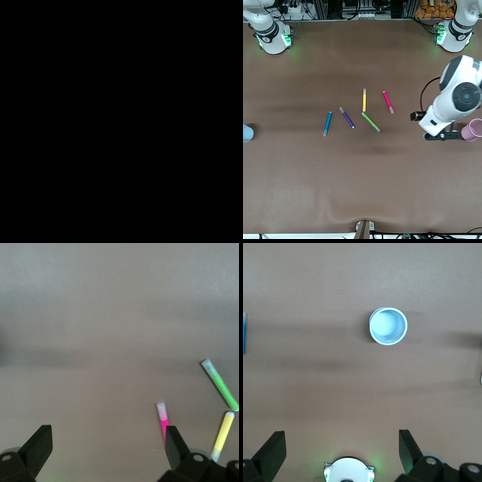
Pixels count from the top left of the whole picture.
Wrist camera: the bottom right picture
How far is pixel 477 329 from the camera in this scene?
0.553 m

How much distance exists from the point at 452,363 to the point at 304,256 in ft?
1.692

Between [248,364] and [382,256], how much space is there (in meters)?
0.510

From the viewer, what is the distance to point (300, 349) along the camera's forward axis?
0.580 m

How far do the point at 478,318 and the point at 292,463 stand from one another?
0.800 metres

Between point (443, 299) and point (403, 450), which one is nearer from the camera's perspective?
point (403, 450)

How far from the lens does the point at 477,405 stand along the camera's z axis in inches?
24.73

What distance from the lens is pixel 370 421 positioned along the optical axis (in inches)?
25.76

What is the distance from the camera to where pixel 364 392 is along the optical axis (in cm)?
62.1

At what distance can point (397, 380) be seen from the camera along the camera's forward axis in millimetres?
606

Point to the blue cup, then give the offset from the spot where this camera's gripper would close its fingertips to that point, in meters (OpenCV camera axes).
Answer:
(389, 325), offset (0.092, -0.164, 0.387)

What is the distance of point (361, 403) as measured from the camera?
63.4cm

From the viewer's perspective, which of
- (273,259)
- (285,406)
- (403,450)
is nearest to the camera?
(403,450)

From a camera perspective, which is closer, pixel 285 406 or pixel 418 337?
pixel 418 337

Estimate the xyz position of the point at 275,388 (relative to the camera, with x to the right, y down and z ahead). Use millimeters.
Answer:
(-288, 86, 622)

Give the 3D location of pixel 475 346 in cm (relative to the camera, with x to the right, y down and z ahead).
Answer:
(32.9, -4.6, 56.9)

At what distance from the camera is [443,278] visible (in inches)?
20.22

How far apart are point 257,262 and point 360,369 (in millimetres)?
412
